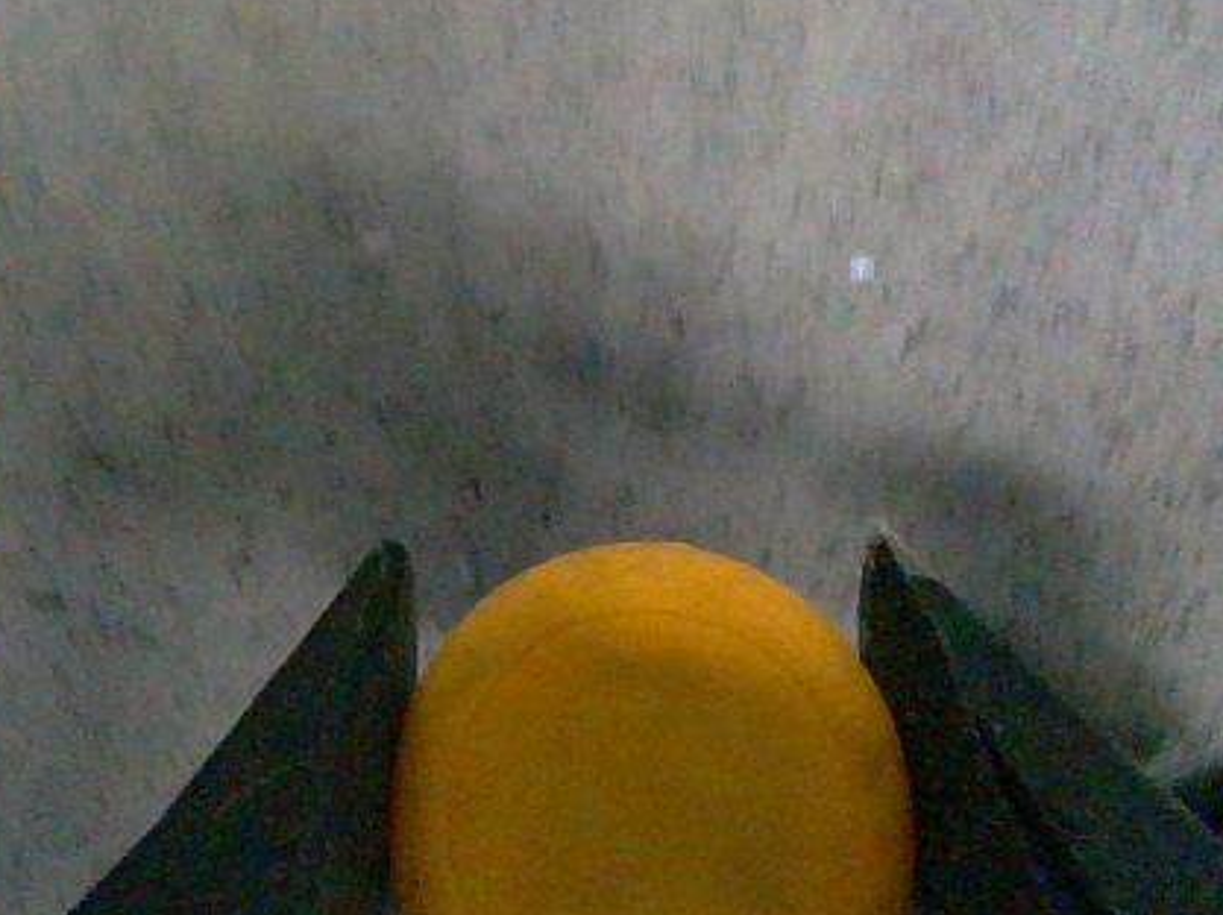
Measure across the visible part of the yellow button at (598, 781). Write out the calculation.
Real size ≈ 3.5 cm
Opposite edges: (397, 781), (904, 781)
Apparent size = 904 - 397 = 507 px
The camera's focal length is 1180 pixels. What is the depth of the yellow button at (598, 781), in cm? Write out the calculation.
Depth = focal length × real size / apparent size = 1180 × 3.5 / 507 = 8.1 cm
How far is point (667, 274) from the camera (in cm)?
22.1
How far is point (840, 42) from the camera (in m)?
0.239
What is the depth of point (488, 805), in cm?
7.9
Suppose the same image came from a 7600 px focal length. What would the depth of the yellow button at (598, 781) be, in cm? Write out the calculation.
Depth = focal length × real size / apparent size = 7600 × 3.5 / 507 = 52.5 cm
